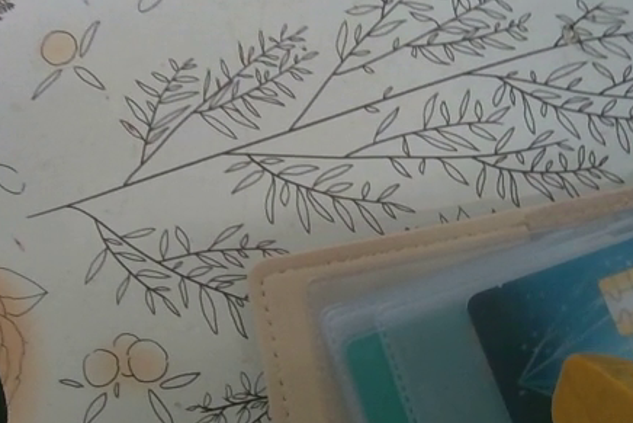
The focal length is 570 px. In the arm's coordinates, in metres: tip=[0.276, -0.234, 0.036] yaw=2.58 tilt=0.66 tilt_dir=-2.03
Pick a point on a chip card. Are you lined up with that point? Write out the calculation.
Chip card: pixel (540, 335)
Where the gripper would land, going straight down: (288, 367)
Offset right in the image ≈ 0.047 m
Offset up in the image ≈ 0.007 m
Image right, in the arm's axes = (cos(yaw), sin(yaw)) = (cos(2.58), sin(2.58)) = (-0.846, 0.533)
Image up, in the arm's axes = (-sin(yaw), cos(yaw)) = (-0.533, -0.846)
Move = offset right × image right + offset up × image up = 0.047 × (-0.846, 0.533) + 0.007 × (-0.533, -0.846) = (-0.043, 0.019) m
Target = tip + move = (0.276, -0.234) + (-0.043, 0.019) = (0.233, -0.215) m
Distance to move = √((-0.043)² + 0.019²) = 0.047 m
Lined up (within 0.02 m)? 0.047 ≥ 0.02, so no
